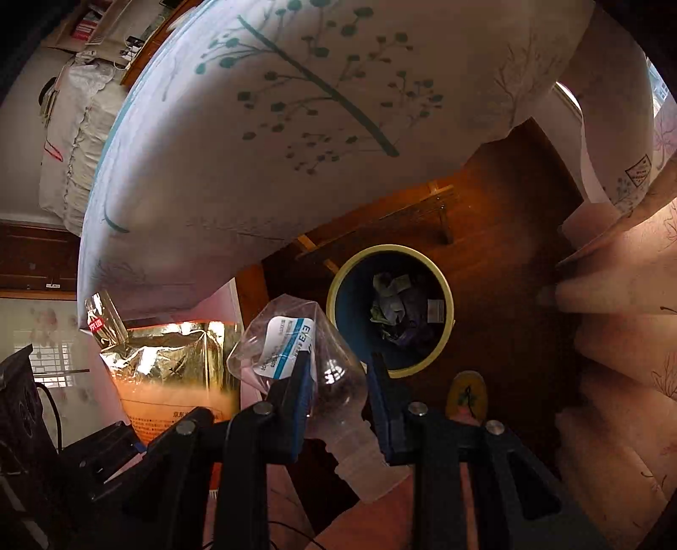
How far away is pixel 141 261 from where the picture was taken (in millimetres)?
154

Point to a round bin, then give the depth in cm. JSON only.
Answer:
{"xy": [339, 292], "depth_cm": 50.8}

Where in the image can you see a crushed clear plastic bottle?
(296, 351)

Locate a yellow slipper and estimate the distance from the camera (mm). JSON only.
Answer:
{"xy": [468, 394], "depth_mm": 545}

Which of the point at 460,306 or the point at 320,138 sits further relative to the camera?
the point at 460,306

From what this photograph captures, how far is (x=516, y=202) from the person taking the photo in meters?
0.533

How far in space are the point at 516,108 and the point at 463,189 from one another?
581 millimetres

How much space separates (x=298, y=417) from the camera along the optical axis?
0.256 feet

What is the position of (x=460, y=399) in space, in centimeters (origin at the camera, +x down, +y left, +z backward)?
(26.7, -29.8, -55.0)

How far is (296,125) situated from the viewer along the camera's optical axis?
92 mm

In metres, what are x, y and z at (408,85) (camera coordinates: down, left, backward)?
(-0.085, -0.028, -0.079)

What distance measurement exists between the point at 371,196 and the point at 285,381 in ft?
0.444

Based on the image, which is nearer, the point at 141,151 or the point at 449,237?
the point at 141,151

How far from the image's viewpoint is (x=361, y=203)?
17.9 centimetres

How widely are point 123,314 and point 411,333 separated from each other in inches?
21.04

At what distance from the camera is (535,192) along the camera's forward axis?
0.504m

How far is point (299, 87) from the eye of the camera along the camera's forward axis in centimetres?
7.2

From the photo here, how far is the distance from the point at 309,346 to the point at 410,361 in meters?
0.386

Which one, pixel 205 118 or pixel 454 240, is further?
pixel 454 240

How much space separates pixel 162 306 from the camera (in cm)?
27.1
